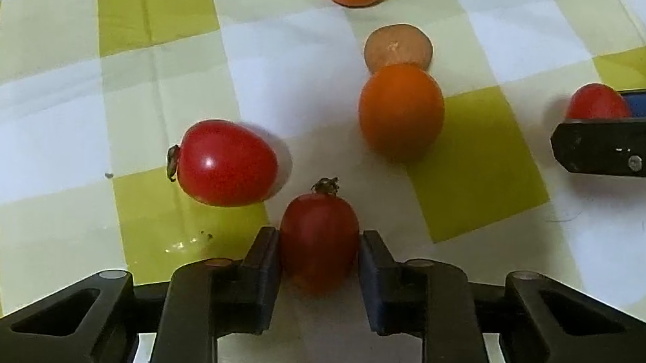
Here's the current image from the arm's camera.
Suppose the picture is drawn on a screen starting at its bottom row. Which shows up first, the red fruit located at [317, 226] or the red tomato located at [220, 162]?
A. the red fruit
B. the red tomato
A
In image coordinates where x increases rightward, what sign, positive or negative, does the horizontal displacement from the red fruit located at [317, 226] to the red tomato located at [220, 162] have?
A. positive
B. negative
B
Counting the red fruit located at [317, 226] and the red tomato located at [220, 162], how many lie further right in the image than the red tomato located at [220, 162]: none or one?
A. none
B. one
B
